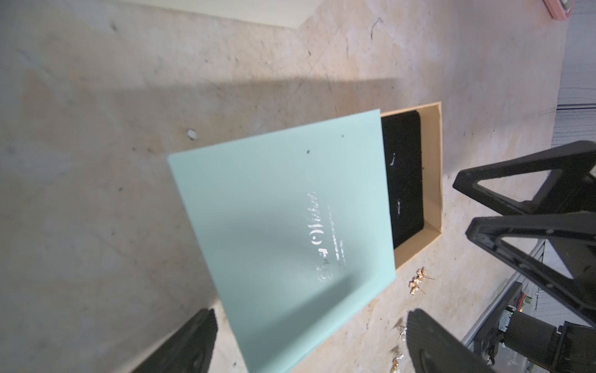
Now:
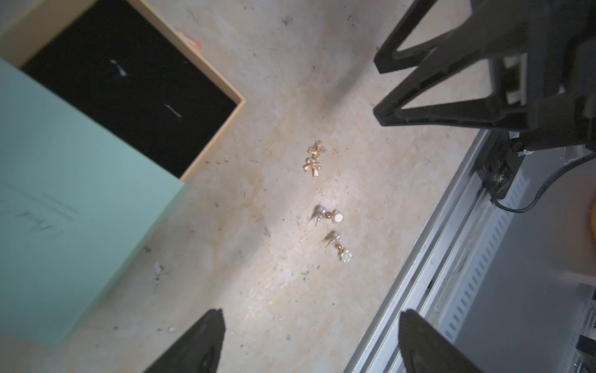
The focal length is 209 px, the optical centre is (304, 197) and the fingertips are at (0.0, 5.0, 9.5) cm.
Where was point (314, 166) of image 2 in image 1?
[415, 286]
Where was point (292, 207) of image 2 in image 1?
[389, 311]
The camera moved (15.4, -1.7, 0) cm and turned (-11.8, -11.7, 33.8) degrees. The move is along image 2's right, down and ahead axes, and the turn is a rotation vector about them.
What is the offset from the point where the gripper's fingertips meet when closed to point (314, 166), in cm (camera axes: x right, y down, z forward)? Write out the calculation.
Match in image 1: (415, 286)
Lens distortion: small
Without the rotation = (415, 286) rotated by (11.8, 11.7, -33.8) degrees = (494, 153)
Shift in x = 494 - 314 = 180 px
Pixels from centre = 494 - 304 = 190 px
Depth = (focal length · move right - pixels from centre · move ahead) / shift = (209 · 15.4 - 190 · 0) / 180 = (3218.6 - 0) / 180 = 3218.6 / 180 = 17.9 cm
Right of the camera ≈ 0.8 cm
Down from the camera ≈ -2.4 cm
Offset = (right, down, depth) - fingertips = (0.8, -2.4, 17.9) - (0.0, 5.0, 9.5) = (0.8, -7.4, 8.4) cm
Between the fingers? no
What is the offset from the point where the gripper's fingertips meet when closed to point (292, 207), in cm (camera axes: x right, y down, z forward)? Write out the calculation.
Match in image 1: (389, 311)
Lens distortion: small
Without the rotation = (389, 311) rotated by (11.8, 11.7, -33.8) degrees = (477, 192)
Shift in x = 477 - 292 = 185 px
Pixels from centre = 477 - 304 = 173 px
Depth = (focal length · move right - pixels from centre · move ahead) / shift = (209 · 15.4 - 173 · 0) / 185 = (3218.6 - 0) / 185 = 3218.6 / 185 = 17.4 cm
Right of the camera = (x - centre x) · depth / focal length = (292 - 304) · 17.4 / 209 = -1.0 cm
Down from the camera = (y - centre y) · depth / focal length = (207 - 197) · 17.4 / 209 = 0.8 cm
Offset = (right, down, depth) - fingertips = (-1.0, 0.8, 17.4) - (0.0, 5.0, 9.5) = (-1.0, -4.2, 7.9) cm
Between the fingers? no
